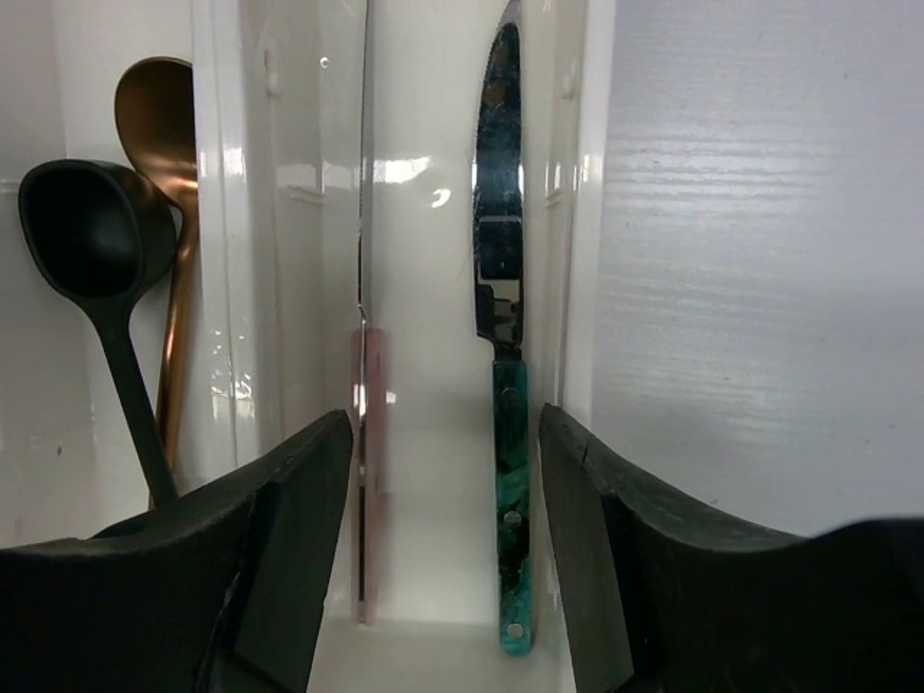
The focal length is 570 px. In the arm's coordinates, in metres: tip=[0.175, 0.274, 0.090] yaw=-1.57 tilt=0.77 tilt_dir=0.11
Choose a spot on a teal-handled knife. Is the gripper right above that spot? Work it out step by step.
Teal-handled knife: pixel (508, 506)
Spot straight below the gripper: (469, 384)
Error right in the picture ≈ 0.015 m
Error up in the picture ≈ -0.044 m
Picture right, in the arm's axes = (cos(yaw), sin(yaw)) = (cos(-1.57), sin(-1.57)) = (0.001, -1.000)
Picture up, in the arm's axes = (-sin(yaw), cos(yaw)) = (1.000, 0.001)
Move = error right × picture right + error up × picture up = 0.015 × (0.001, -1.000) + (-0.044) × (1.000, 0.001) = (-0.044, -0.015) m
New position = tip + move = (0.175, 0.274) + (-0.044, -0.015) = (0.131, 0.259) m
Distance to move = √((-0.044)² + (-0.015)²) = 0.046 m
Lined up (within 0.02 m)? 0.046 ≥ 0.02, so no
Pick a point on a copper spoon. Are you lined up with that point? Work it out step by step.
Copper spoon: pixel (159, 116)
Spot straight below the gripper: (469, 384)
Error right in the picture ≈ -0.097 m
Error up in the picture ≈ 0.092 m
Picture right, in the arm's axes = (cos(yaw), sin(yaw)) = (cos(-1.57), sin(-1.57)) = (0.001, -1.000)
Picture up, in the arm's axes = (-sin(yaw), cos(yaw)) = (1.000, 0.001)
Move = error right × picture right + error up × picture up = -0.097 × (0.001, -1.000) + 0.092 × (1.000, 0.001) = (0.092, 0.097) m
New position = tip + move = (0.175, 0.274) + (0.092, 0.097) = (0.267, 0.371) m
Distance to move = √(0.092² + 0.097²) = 0.134 m
Lined up (within 0.02 m)? 0.134 ≥ 0.02, so no
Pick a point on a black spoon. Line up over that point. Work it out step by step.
Black spoon: pixel (88, 230)
Spot straight below the gripper: (469, 384)
Error right in the picture ≈ -0.124 m
Error up in the picture ≈ 0.056 m
Picture right, in the arm's axes = (cos(yaw), sin(yaw)) = (cos(-1.57), sin(-1.57)) = (0.001, -1.000)
Picture up, in the arm's axes = (-sin(yaw), cos(yaw)) = (1.000, 0.001)
Move = error right × picture right + error up × picture up = -0.124 × (0.001, -1.000) + 0.056 × (1.000, 0.001) = (0.056, 0.124) m
New position = tip + move = (0.175, 0.274) + (0.056, 0.124) = (0.231, 0.398) m
Distance to move = √(0.056² + 0.124²) = 0.136 m
Lined up already (within 0.02 m)? 0.136 ≥ 0.02, so no
